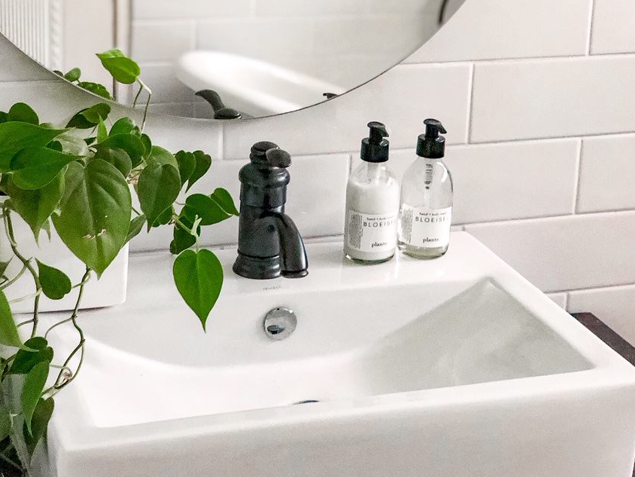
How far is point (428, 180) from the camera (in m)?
1.211
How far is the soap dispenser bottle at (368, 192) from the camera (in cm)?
117.2
